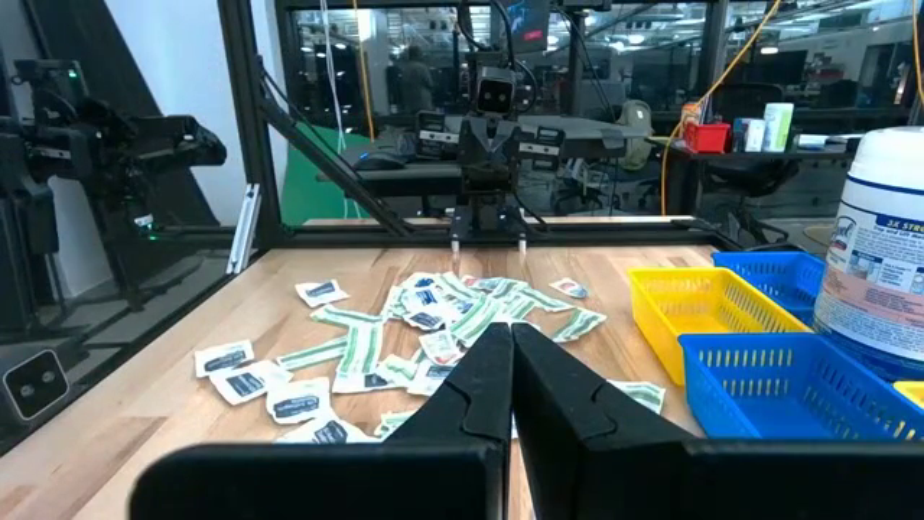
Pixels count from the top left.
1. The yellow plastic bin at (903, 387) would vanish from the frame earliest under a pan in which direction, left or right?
left
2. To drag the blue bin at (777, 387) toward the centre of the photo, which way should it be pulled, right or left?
left
